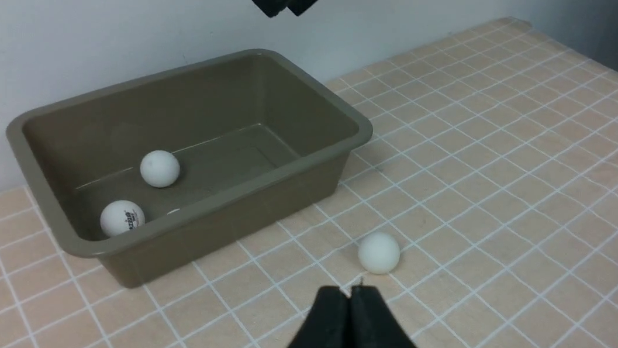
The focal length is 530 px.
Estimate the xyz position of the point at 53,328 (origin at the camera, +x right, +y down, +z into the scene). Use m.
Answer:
(-0.218, 0.133, 0.462)

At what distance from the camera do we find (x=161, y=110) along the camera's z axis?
613mm

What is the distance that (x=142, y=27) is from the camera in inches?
23.09

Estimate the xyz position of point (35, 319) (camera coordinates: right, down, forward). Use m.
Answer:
(-0.237, 0.127, 0.469)

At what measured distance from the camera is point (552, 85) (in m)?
0.833

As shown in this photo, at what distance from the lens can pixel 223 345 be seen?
0.449 metres

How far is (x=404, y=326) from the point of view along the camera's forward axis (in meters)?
0.466

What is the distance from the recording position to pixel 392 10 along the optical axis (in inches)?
30.92

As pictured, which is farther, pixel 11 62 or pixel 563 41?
pixel 563 41

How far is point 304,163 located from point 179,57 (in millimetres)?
237

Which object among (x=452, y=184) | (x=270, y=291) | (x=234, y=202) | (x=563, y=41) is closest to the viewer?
(x=234, y=202)

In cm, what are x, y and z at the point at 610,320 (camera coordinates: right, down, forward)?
(27.9, 13.5, 47.3)

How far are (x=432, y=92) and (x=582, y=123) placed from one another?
0.217 metres

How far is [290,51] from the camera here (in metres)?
0.720

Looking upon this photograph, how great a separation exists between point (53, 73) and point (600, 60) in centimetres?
123.8

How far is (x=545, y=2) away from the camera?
100.5 centimetres

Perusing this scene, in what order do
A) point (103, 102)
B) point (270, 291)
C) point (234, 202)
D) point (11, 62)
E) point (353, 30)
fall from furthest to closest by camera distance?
point (353, 30) > point (103, 102) > point (11, 62) > point (270, 291) > point (234, 202)

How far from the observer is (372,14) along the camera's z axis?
30.16 inches

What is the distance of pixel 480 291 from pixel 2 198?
1.678 ft

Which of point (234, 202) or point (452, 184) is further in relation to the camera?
point (452, 184)

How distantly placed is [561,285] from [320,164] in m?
0.265

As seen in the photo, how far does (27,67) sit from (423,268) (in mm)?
440

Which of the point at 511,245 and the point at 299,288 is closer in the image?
the point at 299,288
